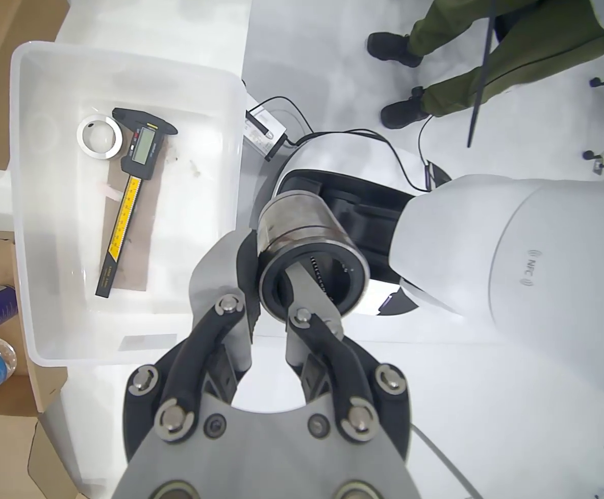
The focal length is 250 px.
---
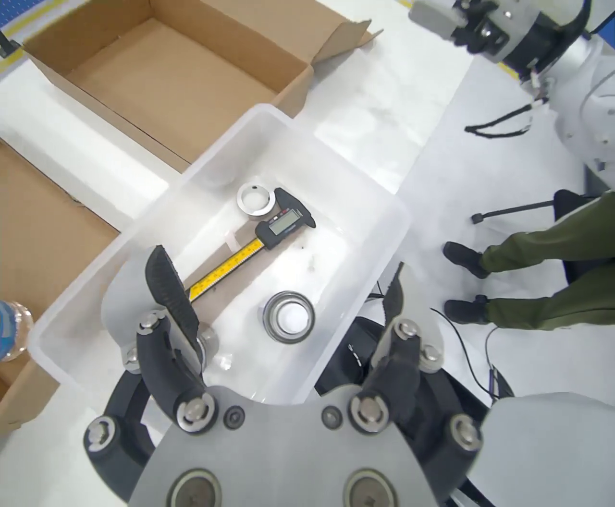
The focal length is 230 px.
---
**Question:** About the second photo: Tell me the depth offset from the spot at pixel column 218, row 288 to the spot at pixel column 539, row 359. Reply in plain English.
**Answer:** The spot at pixel column 539, row 359 sits deeper in the scene than the spot at pixel column 218, row 288, by 0.833 meters.

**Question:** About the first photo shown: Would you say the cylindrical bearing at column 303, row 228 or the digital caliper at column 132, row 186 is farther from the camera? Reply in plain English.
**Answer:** In terms of distance to the camera, between the cylindrical bearing at column 303, row 228 and the digital caliper at column 132, row 186 the larger belongs to the digital caliper.

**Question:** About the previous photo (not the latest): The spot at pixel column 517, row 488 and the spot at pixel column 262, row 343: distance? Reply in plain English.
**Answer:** The estimated distance from the spot at pixel column 262, row 343 to the spot at pixel column 517, row 488 is 3.470 meters.

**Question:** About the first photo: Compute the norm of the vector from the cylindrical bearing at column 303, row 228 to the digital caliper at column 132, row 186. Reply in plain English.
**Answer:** Straight-line distance, the cylindrical bearing at column 303, row 228 to the digital caliper at column 132, row 186: 0.264 meters.

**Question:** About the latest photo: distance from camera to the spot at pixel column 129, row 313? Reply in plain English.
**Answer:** The z-distance from the camera to the spot at pixel column 129, row 313 is 0.090 meters.

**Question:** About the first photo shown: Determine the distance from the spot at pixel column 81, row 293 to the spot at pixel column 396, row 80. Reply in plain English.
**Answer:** distance from the spot at pixel column 81, row 293 to the spot at pixel column 396, row 80 is roughly 1.402 meters

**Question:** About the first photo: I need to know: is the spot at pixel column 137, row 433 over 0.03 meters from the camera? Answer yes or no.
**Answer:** Yes

